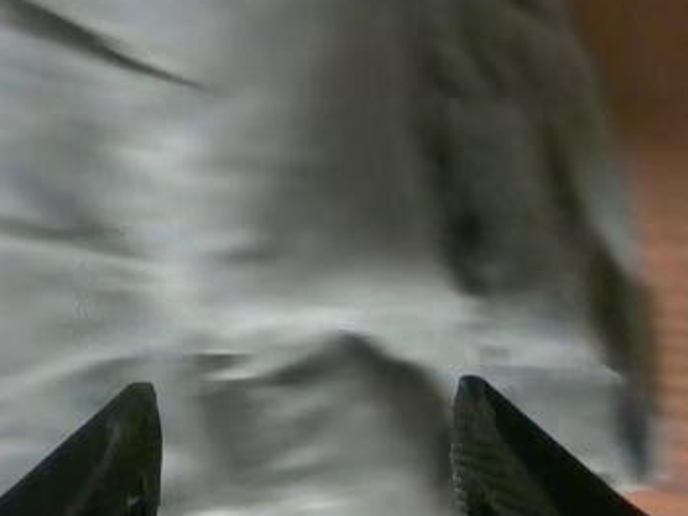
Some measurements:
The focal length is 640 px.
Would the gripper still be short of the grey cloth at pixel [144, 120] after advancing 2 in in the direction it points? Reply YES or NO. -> YES
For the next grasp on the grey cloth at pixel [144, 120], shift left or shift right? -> left
